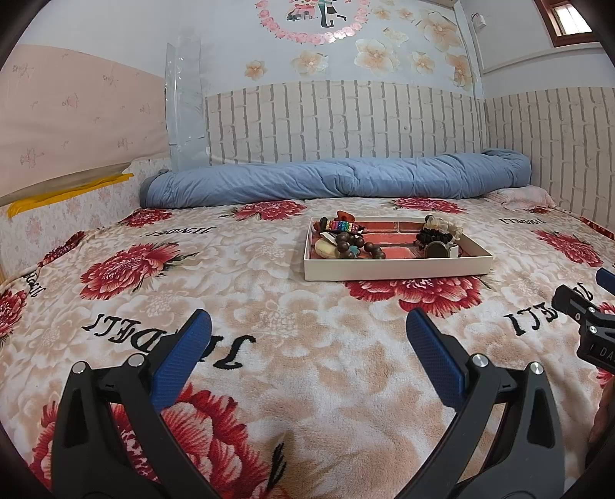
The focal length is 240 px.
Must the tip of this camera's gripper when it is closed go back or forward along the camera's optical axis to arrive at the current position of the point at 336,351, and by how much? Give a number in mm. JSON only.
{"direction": "forward", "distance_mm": 92}

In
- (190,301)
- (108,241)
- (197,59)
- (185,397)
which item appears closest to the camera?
(185,397)

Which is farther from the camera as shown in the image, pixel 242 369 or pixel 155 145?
pixel 155 145

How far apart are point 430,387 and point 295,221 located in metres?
0.553

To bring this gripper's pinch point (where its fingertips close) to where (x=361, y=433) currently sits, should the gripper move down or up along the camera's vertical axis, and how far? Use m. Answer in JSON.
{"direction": "down", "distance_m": 0.103}

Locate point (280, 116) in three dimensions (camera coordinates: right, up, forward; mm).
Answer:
(-153, 725, 1207)

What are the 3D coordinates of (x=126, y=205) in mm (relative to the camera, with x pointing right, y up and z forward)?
(-827, 176, 844)

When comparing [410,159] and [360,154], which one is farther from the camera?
[360,154]

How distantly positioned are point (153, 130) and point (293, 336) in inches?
52.49

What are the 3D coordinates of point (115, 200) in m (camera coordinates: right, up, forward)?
(-0.833, 0.189, 0.770)

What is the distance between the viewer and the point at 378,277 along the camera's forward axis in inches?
13.49

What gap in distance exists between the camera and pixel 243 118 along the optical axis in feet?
3.969

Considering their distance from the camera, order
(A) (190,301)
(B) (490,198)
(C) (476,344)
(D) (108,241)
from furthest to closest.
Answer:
(B) (490,198), (D) (108,241), (A) (190,301), (C) (476,344)

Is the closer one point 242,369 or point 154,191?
point 242,369

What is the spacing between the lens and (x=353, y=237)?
42.5 centimetres

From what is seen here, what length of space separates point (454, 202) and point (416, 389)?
895 millimetres

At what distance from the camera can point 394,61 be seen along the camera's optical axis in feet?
3.426

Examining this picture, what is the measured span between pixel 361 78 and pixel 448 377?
4.837 ft

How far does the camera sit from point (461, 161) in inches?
35.48

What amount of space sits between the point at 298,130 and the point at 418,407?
1348mm

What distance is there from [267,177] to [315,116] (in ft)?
1.863

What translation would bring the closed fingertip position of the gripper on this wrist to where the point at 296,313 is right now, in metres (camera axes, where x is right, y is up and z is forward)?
(-0.014, -0.050, 0.155)

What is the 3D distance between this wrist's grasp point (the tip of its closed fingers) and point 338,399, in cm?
10.4

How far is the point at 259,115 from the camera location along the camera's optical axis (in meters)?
1.205

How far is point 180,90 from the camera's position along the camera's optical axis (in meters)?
1.105

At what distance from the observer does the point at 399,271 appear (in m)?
0.336

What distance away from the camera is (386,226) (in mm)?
550
